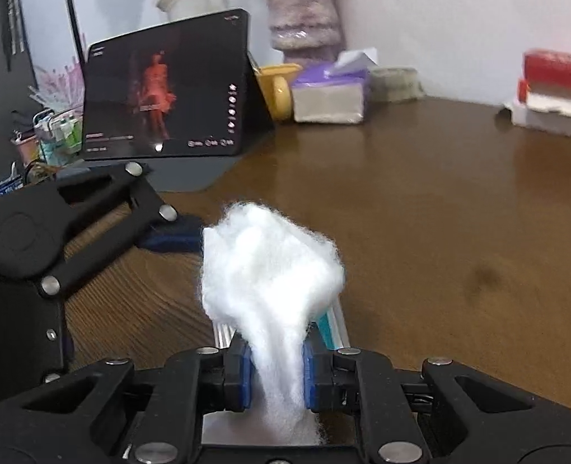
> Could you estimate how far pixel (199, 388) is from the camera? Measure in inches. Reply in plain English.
Pixel (199, 388) is at a depth of 3.1 inches.
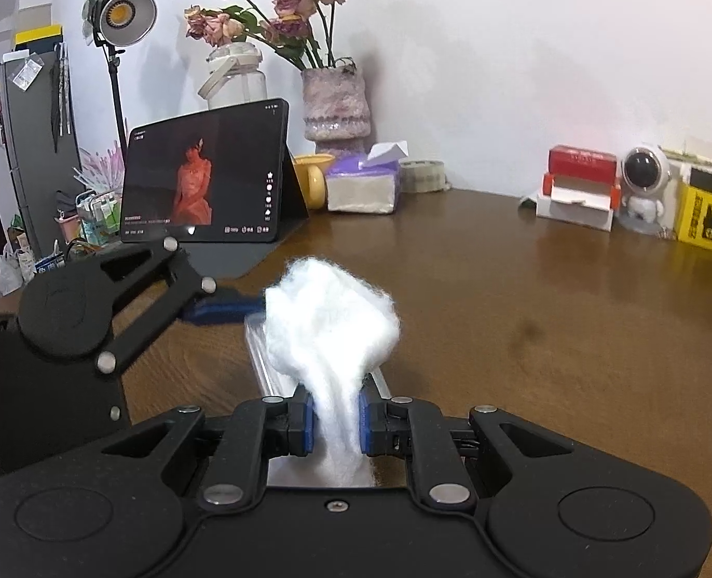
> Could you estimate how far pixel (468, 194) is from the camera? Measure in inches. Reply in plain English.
Pixel (468, 194) is at a depth of 25.1 inches.
